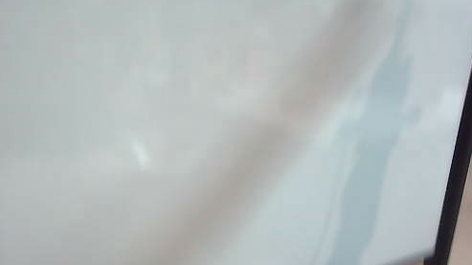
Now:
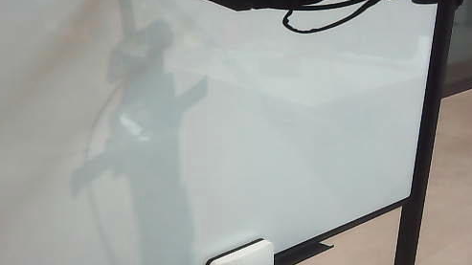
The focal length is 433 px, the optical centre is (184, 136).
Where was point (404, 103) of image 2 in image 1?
[431, 153]
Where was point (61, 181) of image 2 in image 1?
[66, 197]
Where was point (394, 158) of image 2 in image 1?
[419, 211]
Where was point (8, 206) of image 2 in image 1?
[7, 218]
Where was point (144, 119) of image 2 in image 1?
[159, 140]
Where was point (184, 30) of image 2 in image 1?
[208, 52]
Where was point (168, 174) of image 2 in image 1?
[179, 202]
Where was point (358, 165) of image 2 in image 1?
[381, 214]
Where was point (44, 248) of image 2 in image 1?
out of view
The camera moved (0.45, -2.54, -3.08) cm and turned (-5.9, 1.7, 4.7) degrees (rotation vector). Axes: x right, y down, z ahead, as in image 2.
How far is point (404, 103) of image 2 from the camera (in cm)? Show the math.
Same point in image 1: (431, 153)
Lens distortion: small
With the camera's turn undone = (431, 153) rotated by (5.9, -1.7, -4.7) degrees = (414, 89)
Disparity in y = 89 − 103 = -14 px
Pixels from centre = 89 − 136 = -47 px
Depth = (focal length × move down − pixels from centre × move ahead) ÷ disparity = (433 × (-2.54) − (-47) × (-3.08)) ÷ (-14) = (-1099.82 − 144.76) ÷ (-14) = -1244.58 ÷ (-14) = 88.9 cm
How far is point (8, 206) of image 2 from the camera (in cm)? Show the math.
Same point in image 1: (7, 218)
Lens distortion: small
With the camera's turn undone = (7, 218) rotated by (5.9, -1.7, -4.7) degrees = (0, 188)
Disparity in y = 188 − 206 = -18 px
Pixels from centre = 188 − 136 = 52 px
Depth = (focal length × move down − pixels from centre × move ahead) ÷ disparity = (433 × (-2.54) − 52 × (-3.08)) ÷ (-18) = (-1099.82 − (-160.16)) ÷ (-18) = -939.66 ÷ (-18) = 52.2 cm
